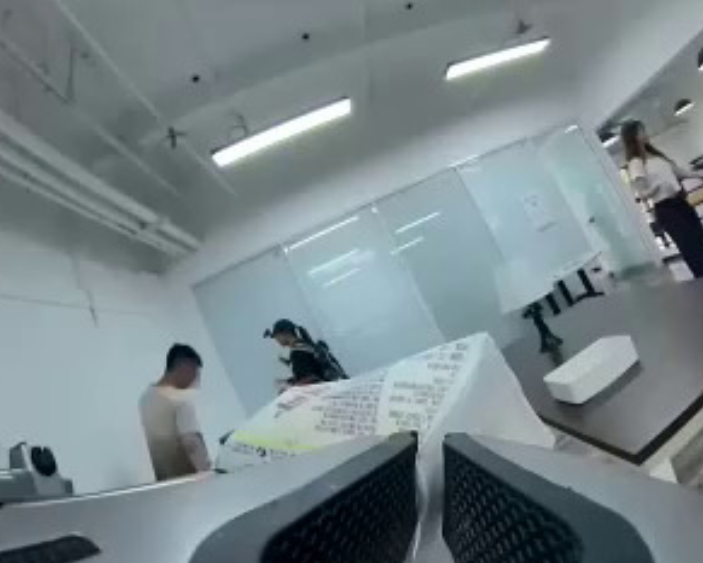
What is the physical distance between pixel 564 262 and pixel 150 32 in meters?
4.44

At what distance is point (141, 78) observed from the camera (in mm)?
2581

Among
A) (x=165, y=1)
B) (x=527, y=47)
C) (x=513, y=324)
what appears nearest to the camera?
(x=165, y=1)

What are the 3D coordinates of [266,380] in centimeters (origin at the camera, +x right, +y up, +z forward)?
(-82.3, -94.7, 352.4)

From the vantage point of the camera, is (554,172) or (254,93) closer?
(254,93)

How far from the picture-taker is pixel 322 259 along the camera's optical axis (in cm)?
367.5

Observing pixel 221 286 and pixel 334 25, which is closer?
pixel 334 25

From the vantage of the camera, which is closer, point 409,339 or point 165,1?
point 165,1

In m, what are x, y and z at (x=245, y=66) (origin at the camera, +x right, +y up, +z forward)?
(-0.996, 1.848, 2.920)

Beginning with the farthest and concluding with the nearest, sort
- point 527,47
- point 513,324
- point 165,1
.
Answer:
point 513,324, point 527,47, point 165,1

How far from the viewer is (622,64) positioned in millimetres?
2905

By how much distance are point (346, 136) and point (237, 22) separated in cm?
165.3

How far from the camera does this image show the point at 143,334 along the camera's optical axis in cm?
287.1

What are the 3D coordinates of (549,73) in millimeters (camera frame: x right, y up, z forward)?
(2554, 2797, 3922)

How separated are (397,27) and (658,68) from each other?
273.6 centimetres

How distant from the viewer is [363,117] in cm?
384.0

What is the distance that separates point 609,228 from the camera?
370.5cm

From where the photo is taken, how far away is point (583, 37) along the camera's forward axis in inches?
125.94

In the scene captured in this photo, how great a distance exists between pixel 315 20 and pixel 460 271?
2745 mm

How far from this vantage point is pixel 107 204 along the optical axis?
242.8 cm

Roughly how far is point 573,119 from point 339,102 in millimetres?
3254

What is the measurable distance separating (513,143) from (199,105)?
11.036 feet

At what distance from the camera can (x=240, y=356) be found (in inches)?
140.22
